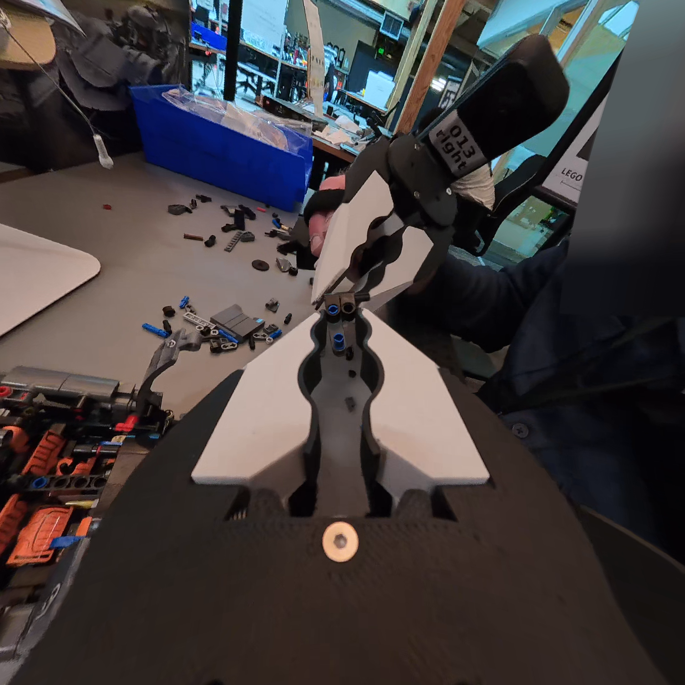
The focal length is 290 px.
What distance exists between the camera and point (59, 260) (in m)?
0.283

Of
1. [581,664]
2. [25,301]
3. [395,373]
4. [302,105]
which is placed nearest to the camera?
[581,664]

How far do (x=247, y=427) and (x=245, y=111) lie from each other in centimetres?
62.7

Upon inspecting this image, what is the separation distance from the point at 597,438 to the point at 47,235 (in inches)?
22.61

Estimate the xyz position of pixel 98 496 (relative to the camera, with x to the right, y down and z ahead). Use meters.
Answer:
(-0.128, 0.081, 0.151)

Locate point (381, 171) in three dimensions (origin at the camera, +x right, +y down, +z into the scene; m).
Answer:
(0.027, -0.116, 0.194)

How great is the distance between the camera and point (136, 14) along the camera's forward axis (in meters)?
0.434

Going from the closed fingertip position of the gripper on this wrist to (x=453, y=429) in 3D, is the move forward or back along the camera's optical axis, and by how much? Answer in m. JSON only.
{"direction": "back", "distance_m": 0.078}

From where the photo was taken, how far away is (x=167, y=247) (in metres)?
0.363

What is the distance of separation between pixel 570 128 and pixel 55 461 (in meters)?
0.923

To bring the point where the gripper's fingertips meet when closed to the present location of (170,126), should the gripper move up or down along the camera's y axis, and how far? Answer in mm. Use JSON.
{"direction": "up", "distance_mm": 339}

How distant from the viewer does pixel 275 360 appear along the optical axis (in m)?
0.098

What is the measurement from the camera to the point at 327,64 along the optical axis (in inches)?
196.04

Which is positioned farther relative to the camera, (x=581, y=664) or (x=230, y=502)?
(x=230, y=502)

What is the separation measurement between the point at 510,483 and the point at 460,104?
0.727 ft

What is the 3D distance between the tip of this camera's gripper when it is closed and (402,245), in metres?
0.074

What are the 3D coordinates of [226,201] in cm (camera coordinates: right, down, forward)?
(-20.7, -25.3, 51.5)

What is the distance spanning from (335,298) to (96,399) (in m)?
0.153

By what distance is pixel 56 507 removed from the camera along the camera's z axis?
0.484 ft

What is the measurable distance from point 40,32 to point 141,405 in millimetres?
307

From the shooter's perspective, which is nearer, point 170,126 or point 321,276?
point 321,276

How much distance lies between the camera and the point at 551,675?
0.037 m

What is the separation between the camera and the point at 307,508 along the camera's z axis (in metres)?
0.207

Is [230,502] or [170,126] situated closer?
[230,502]

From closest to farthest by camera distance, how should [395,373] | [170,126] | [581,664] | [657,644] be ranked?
[581,664] < [395,373] < [657,644] < [170,126]

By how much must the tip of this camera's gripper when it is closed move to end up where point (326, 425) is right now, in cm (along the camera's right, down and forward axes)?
(-1.4, 9.1, 11.1)

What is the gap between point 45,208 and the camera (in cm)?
33.5
